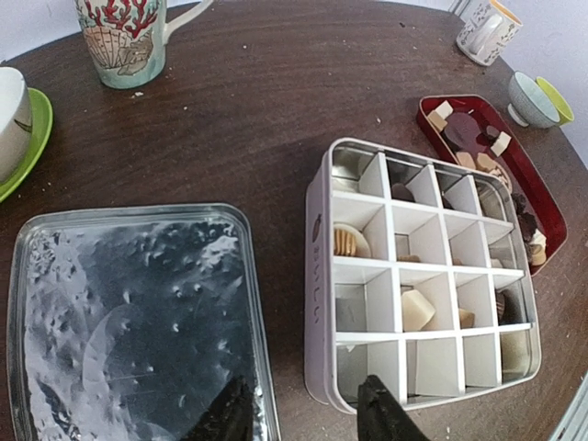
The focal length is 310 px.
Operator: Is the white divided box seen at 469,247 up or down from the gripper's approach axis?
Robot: down
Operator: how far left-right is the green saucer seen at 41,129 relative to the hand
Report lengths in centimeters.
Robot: left 23.8cm
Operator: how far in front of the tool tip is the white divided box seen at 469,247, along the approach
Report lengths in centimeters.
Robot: 14.0cm
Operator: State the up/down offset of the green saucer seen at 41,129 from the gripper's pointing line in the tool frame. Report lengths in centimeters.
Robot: up 8.7cm
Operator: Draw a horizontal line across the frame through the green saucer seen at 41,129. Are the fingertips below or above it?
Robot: below
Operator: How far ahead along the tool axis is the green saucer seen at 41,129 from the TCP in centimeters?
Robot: 15.5cm
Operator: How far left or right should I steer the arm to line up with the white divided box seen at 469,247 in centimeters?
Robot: right 13.4cm
